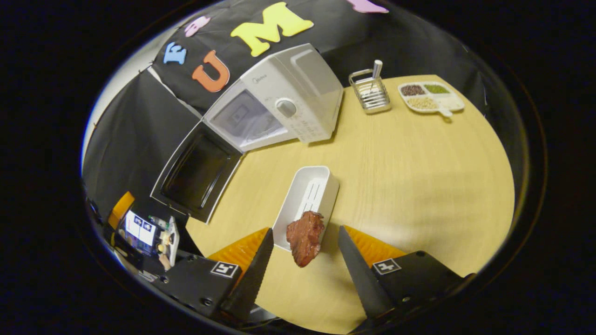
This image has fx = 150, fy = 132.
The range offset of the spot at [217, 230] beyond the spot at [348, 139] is 3.0 inches.
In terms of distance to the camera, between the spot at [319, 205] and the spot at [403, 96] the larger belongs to the spot at [403, 96].
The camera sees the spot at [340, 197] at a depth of 9.1 inches.
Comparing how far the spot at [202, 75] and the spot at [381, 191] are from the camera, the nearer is the spot at [381, 191].
